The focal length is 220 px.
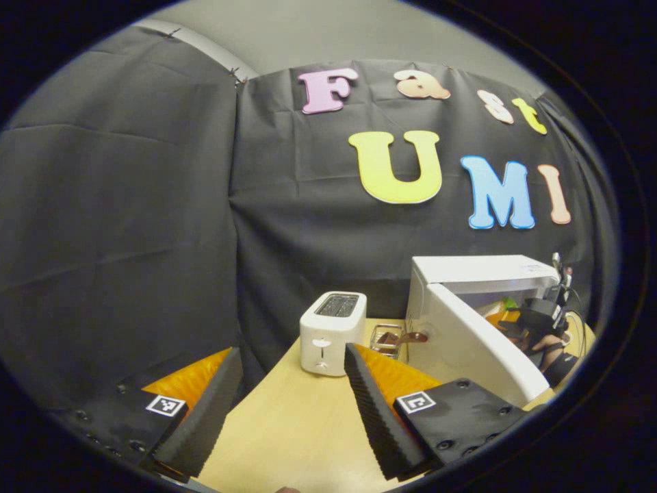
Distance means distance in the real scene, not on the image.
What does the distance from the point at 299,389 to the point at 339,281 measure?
44.7 centimetres

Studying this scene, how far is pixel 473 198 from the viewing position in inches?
26.65

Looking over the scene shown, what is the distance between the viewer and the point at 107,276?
0.31 meters

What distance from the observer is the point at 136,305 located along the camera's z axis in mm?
380

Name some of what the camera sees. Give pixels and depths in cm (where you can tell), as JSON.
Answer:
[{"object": "wooden table", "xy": [289, 431]}, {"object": "white toaster", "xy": [332, 333], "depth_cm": 41.2}, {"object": "small rack", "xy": [387, 337], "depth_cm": 47.9}]

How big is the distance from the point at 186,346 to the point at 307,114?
1110mm

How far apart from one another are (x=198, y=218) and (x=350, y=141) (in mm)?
644

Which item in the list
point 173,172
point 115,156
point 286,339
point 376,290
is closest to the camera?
point 115,156

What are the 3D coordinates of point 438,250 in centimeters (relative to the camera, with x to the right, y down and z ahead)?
(39.7, 1.3, 71.8)

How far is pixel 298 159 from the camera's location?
78.0cm

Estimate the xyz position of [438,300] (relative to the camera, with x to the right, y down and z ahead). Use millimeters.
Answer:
(198, 105, 343)

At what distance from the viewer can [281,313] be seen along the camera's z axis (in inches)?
32.60

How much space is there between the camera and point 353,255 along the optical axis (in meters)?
0.75

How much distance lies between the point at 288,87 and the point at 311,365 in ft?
4.19

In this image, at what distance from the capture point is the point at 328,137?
772 mm

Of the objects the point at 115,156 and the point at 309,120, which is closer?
the point at 115,156

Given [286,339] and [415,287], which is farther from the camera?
[286,339]

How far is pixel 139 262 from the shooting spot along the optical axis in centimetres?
41.0
